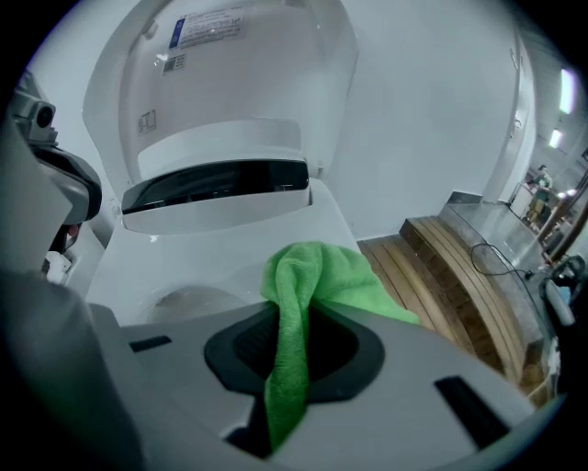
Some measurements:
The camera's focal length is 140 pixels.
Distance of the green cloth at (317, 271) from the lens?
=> Looks like 4.0 in.
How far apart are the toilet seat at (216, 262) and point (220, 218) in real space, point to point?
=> About 2.0 in apart.
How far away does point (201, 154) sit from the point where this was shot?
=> I'd estimate 6.8 in.
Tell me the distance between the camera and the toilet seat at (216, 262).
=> 5.4 in, roughly.
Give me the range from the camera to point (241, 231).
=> It's roughly 5.9 in from the lens.
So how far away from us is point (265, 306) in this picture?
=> Estimated at 3.4 in.
